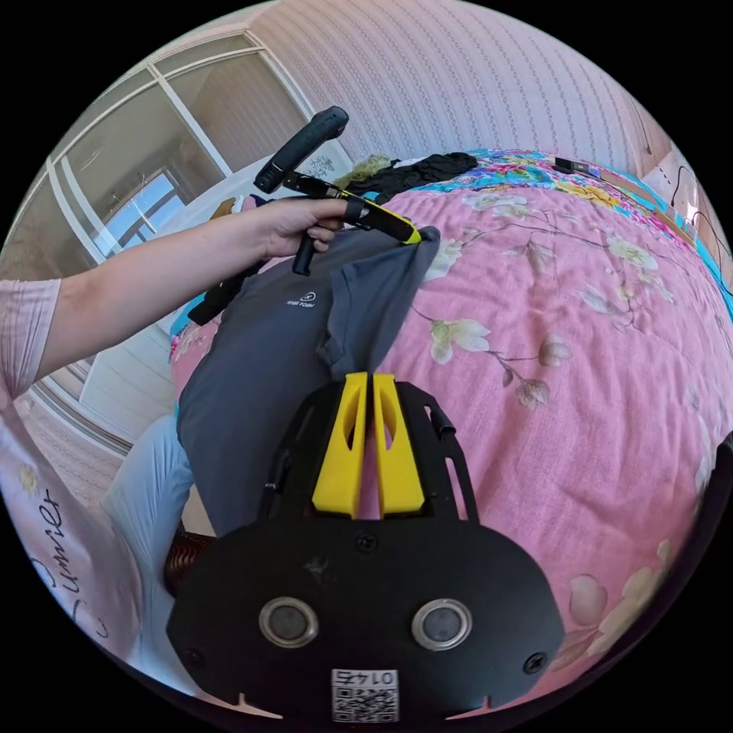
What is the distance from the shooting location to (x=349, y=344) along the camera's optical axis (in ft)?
0.64

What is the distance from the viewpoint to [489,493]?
0.302 feet

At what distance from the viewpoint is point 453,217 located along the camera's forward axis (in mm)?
270

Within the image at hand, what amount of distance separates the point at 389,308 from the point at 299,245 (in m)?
0.15

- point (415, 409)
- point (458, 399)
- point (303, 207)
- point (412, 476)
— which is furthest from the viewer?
point (303, 207)

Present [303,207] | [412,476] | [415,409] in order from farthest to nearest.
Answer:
[303,207]
[415,409]
[412,476]

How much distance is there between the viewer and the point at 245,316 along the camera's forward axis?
0.34 meters

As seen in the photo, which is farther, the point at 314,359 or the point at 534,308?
the point at 314,359

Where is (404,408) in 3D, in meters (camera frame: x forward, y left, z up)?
(0.092, -0.017, -0.015)

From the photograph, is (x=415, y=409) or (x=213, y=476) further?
(x=213, y=476)

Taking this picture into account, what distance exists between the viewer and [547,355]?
0.378ft

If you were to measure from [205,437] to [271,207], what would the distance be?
0.960 feet

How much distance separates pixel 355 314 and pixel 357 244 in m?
0.20

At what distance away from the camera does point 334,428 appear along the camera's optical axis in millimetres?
82

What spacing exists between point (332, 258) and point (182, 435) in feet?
1.35

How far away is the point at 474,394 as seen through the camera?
0.419 ft

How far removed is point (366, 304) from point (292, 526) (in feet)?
0.67

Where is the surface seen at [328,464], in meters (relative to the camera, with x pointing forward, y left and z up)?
(0.069, 0.013, -0.032)

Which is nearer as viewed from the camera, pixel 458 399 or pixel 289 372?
pixel 458 399

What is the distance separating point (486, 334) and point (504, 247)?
0.14m

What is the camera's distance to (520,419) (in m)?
0.10

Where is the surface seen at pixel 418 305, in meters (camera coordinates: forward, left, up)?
(0.196, -0.050, 0.066)

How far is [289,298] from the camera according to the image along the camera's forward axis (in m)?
0.31
